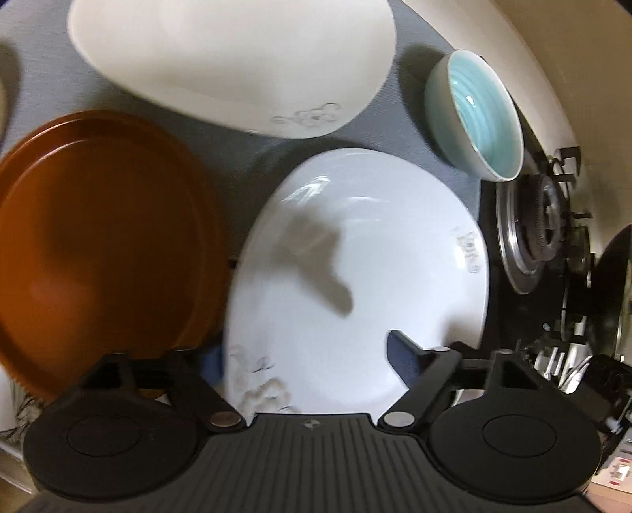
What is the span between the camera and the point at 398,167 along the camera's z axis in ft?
0.52

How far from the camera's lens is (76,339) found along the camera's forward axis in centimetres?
10.6

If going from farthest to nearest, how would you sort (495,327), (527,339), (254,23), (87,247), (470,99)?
(527,339), (495,327), (470,99), (254,23), (87,247)

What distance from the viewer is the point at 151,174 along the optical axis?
117mm

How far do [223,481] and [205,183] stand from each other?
11.8 cm

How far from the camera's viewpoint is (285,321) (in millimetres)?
151

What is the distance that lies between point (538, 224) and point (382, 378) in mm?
250

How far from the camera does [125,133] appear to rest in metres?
0.11

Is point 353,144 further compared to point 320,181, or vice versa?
point 353,144

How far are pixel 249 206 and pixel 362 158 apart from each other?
64 millimetres

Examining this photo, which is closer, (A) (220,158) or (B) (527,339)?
(A) (220,158)

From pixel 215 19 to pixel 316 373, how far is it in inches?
8.59

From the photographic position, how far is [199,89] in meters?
0.12

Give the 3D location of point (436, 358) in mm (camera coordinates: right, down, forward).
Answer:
(42, 33, 93)

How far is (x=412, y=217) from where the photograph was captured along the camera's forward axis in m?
0.18

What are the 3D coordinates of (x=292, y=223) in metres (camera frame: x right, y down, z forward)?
(-0.010, -0.020, 0.141)

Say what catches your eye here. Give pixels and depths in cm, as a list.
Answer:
- grey mat [399,107]: 19.6 cm
- brown plate [103,245]: 11.1 cm

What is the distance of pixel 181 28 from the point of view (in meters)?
0.11
